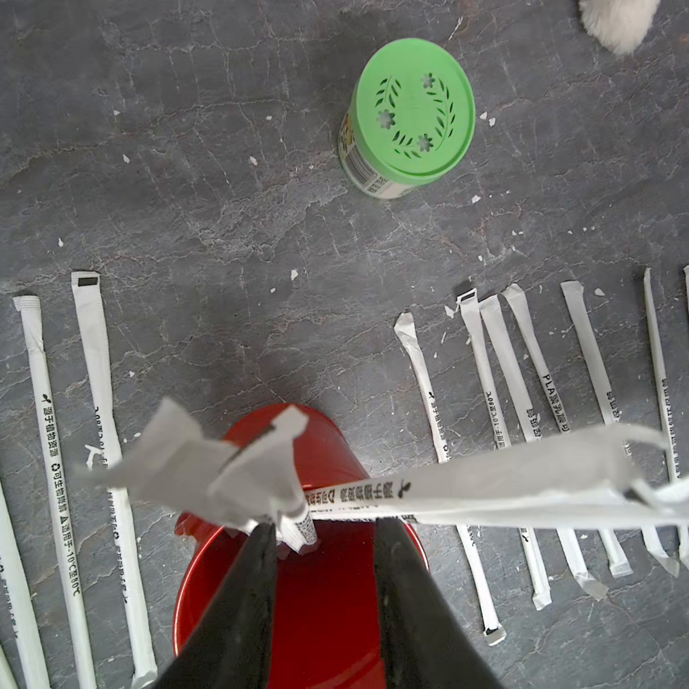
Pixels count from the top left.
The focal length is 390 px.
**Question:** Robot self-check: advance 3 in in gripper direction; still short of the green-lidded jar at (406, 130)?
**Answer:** Yes

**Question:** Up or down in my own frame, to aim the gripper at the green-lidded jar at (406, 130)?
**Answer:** In the tool frame, the vertical direction toward the green-lidded jar at (406, 130) is up.

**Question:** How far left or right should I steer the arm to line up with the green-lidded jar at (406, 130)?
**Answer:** The left-right offset of the green-lidded jar at (406, 130) with respect to the end effector is 4.2 cm to the right.

